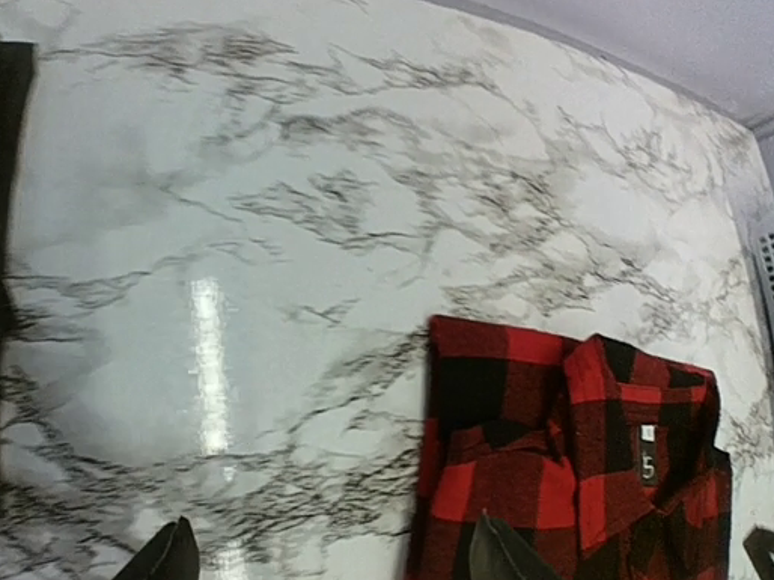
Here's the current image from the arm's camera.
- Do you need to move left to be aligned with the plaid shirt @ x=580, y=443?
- No
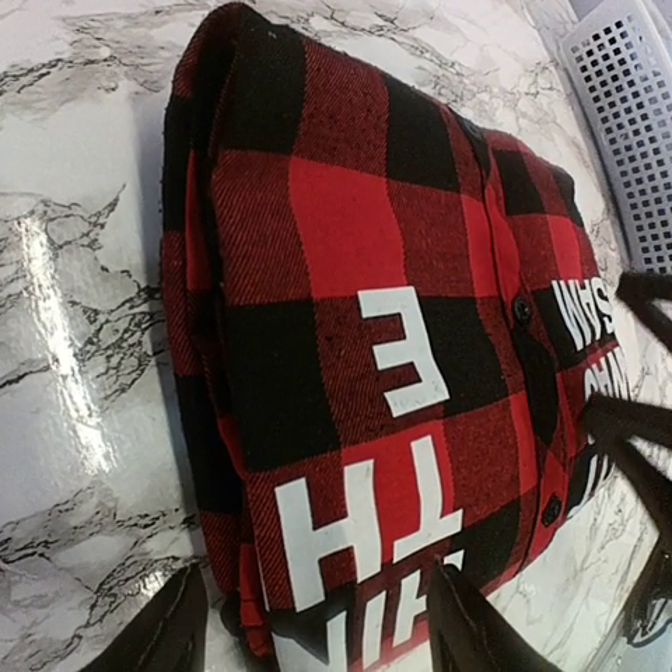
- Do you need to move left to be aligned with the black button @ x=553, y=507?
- No
